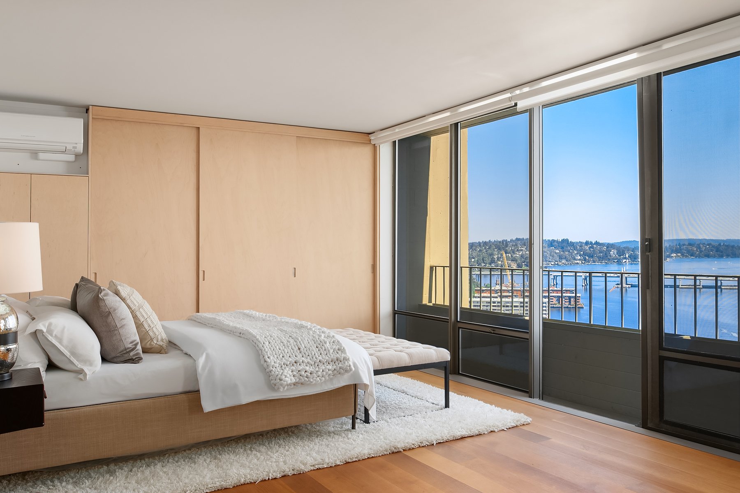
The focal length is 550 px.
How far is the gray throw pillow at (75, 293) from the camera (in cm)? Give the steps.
Edges: (95, 282), (70, 309)
Actual size ≈ 22.1 cm
Size in pixels = √((95 − 70)² + (309 − 282)²) = 37 px
Depth = focal length × actual size ÷ size in pixels = 550 × 22.1 ÷ 37 = 328.5 cm
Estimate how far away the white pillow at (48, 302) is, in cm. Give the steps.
Edges: (26, 301), (70, 304)
Actual size ≈ 27.8 cm
Size in pixels = √((70 − 26)² + (304 − 301)²) = 44 px
Depth = focal length × actual size ÷ size in pixels = 550 × 27.8 ÷ 44 = 347.5 cm
